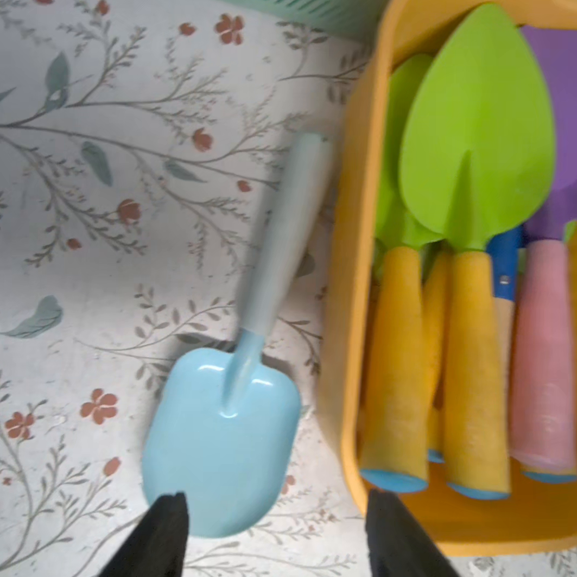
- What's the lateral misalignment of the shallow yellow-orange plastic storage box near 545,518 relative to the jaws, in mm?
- Right: 137 mm
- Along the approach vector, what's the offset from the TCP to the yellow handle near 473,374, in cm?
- 7.2 cm
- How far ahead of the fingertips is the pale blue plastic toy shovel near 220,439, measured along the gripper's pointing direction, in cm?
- 8.1 cm
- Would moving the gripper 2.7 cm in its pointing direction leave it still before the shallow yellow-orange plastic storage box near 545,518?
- Yes
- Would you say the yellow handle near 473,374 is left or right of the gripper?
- Right
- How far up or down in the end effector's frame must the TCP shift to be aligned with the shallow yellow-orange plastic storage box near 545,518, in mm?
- Down: 83 mm
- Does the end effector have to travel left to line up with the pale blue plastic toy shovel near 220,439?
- Yes
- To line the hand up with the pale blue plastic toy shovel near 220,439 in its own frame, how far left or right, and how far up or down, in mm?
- Left: 27 mm / down: 60 mm
